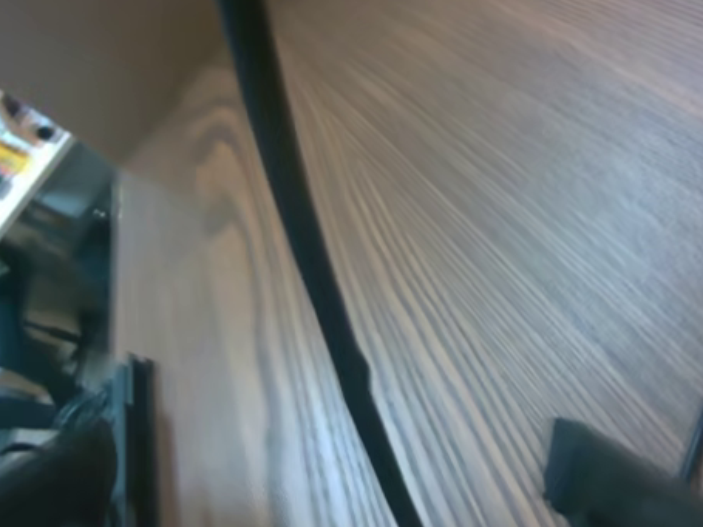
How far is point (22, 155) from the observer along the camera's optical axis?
5.763 ft

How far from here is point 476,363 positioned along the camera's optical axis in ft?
0.719

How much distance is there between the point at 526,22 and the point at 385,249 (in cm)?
15.5

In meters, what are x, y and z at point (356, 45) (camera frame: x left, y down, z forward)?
(-0.004, -0.178, 0.407)

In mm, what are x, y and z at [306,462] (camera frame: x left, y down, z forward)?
(23, 102, 257)

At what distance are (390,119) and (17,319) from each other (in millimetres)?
2228

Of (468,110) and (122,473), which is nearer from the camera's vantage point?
(468,110)

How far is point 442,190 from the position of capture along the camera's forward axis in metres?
0.276

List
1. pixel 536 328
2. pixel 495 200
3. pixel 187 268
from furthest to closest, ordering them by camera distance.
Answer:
1. pixel 187 268
2. pixel 495 200
3. pixel 536 328

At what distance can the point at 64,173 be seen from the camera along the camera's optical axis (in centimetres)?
210.6

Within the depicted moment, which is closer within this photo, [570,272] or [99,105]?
[570,272]

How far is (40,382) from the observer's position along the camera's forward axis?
1.971 m

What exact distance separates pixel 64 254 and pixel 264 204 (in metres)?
2.122

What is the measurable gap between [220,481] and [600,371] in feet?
0.718

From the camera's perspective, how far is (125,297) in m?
0.498

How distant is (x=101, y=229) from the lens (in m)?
2.233

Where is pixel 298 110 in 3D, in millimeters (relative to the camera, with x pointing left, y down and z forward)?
(45, -130, 424)

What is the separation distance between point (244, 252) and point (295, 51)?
221 millimetres

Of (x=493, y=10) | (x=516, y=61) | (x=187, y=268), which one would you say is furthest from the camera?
(x=187, y=268)

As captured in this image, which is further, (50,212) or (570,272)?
(50,212)

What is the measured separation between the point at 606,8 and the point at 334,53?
9.01 inches

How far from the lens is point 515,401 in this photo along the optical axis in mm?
201

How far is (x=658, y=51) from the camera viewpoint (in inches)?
8.90
